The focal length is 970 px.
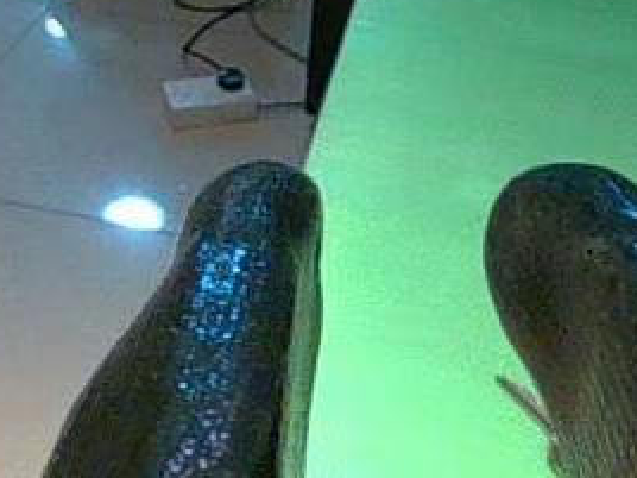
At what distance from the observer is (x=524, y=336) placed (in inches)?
3.90

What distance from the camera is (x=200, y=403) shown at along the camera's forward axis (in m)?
0.064

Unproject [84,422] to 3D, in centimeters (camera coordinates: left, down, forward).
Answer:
(1.6, 1.2, 6.7)

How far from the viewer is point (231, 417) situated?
6.3cm

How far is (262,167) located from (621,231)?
0.036 m

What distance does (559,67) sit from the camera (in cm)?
56.2

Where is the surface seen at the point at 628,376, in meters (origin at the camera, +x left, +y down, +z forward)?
(-0.023, 0.010, 0.071)

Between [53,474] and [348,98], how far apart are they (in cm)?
45.8

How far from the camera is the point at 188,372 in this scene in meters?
0.066

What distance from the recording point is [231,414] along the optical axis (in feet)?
0.208

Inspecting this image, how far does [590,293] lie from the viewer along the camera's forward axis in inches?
3.12

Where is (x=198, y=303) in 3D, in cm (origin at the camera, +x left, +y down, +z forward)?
(0.9, 0.5, 7.2)

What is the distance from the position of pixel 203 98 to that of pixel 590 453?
4.085 feet

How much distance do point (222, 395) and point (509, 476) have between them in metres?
0.310

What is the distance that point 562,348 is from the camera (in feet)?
0.287

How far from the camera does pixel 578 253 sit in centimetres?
8.2
